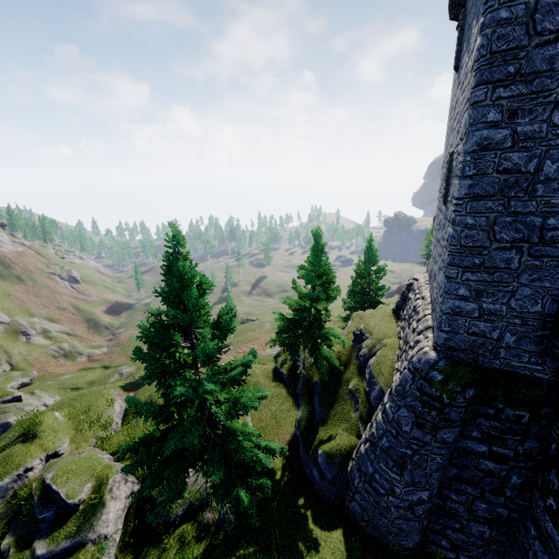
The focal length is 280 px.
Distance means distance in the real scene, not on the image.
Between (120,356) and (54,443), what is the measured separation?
50963mm

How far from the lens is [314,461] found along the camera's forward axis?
13508mm

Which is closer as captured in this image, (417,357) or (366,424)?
(417,357)

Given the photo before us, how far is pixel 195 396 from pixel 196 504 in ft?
25.5

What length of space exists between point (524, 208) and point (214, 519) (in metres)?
16.4

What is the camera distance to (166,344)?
890 cm

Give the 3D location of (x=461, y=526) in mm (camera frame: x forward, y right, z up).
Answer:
(10312, 6719, -9104)

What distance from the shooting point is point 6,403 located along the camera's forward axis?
24.2m

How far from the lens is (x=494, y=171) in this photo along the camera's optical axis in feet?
25.4

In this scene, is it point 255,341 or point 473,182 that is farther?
point 255,341

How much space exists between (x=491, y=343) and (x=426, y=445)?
4082 millimetres

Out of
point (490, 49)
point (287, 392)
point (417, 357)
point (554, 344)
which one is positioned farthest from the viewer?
point (287, 392)

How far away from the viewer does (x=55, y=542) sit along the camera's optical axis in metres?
10.4

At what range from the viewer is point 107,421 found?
1777cm

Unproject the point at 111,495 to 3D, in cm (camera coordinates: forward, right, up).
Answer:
(1191, -716, -921)

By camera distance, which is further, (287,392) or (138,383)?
(138,383)

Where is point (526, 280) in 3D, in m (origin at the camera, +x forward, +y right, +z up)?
(8.12, 7.17, -0.04)

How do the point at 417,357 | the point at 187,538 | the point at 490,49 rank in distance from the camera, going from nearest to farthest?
the point at 490,49
the point at 417,357
the point at 187,538

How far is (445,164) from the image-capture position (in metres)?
14.0

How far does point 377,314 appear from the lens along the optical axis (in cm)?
1983

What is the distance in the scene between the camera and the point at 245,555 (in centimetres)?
1075

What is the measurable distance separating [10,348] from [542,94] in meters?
78.2

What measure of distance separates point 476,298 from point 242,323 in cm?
6646
